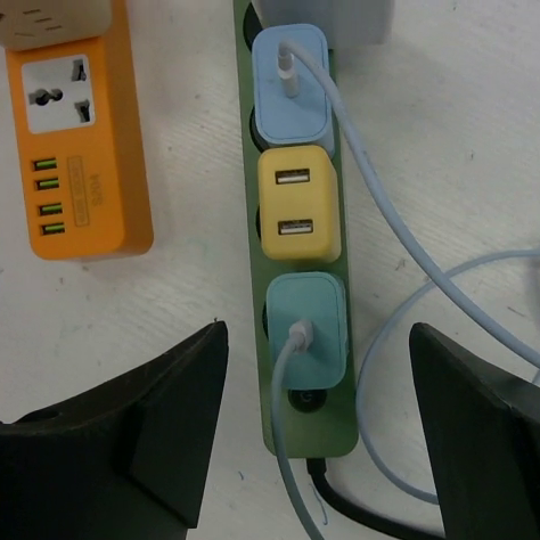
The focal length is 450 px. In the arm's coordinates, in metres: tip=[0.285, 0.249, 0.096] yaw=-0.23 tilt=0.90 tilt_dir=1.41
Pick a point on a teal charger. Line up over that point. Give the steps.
Teal charger: at (311, 295)
Going straight down, the gripper lands at: (321, 331)
Error right in the picture ≈ -0.004 m
Error up in the picture ≈ 0.012 m
Picture right, in the arm's axes = (cos(yaw), sin(yaw)) = (cos(-0.23), sin(-0.23)) = (0.974, -0.228)
Picture up, in the arm's axes = (-sin(yaw), cos(yaw)) = (0.228, 0.974)
Move = error right × picture right + error up × picture up = -0.004 × (0.974, -0.228) + 0.012 × (0.228, 0.974) = (-0.001, 0.013) m
Target = tip + move = (0.285, 0.249) + (-0.001, 0.013) = (0.284, 0.262) m
Distance to move = √((-0.001)² + 0.013²) = 0.013 m
Lined up before moving (within 0.02 m)? 0.013 < 0.02, so yes
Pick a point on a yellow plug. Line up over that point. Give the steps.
Yellow plug: at (296, 176)
Going straight down, the gripper lands at: (321, 331)
Error right in the picture ≈ -0.009 m
Error up in the picture ≈ 0.054 m
Picture right, in the arm's axes = (cos(yaw), sin(yaw)) = (cos(-0.23), sin(-0.23)) = (0.974, -0.228)
Picture up, in the arm's axes = (-sin(yaw), cos(yaw)) = (0.228, 0.974)
Move = error right × picture right + error up × picture up = -0.009 × (0.974, -0.228) + 0.054 × (0.228, 0.974) = (0.004, 0.055) m
Target = tip + move = (0.285, 0.249) + (0.004, 0.055) = (0.289, 0.304) m
Distance to move = √(0.004² + 0.055²) = 0.055 m
Lined up before moving (within 0.02 m)? 0.055 ≥ 0.02, so no
